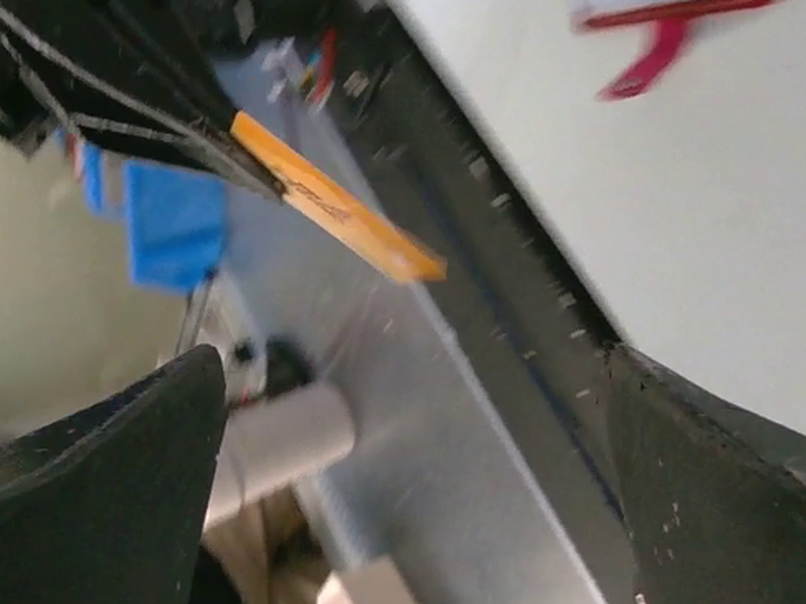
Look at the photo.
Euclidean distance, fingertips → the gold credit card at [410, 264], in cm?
10.2 centimetres.
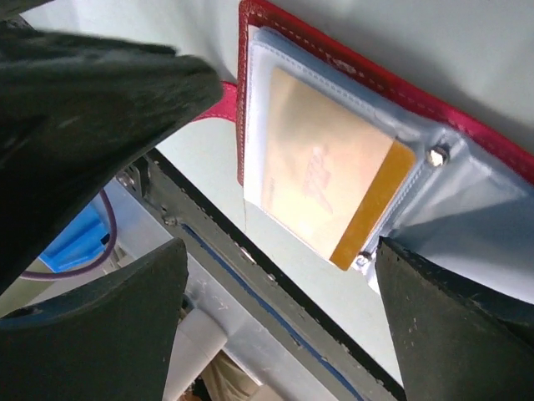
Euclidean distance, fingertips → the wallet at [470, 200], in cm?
7.3 centimetres.
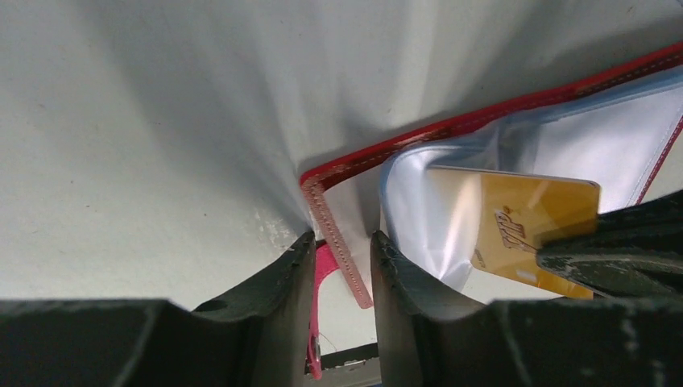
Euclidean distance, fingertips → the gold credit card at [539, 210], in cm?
7.7 centimetres.
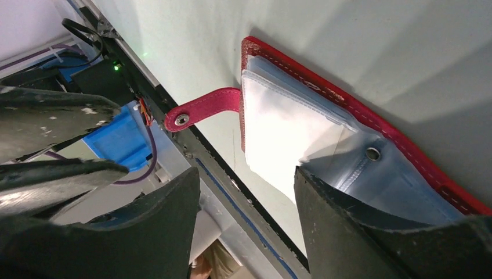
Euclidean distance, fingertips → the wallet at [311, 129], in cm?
5.1 centimetres.
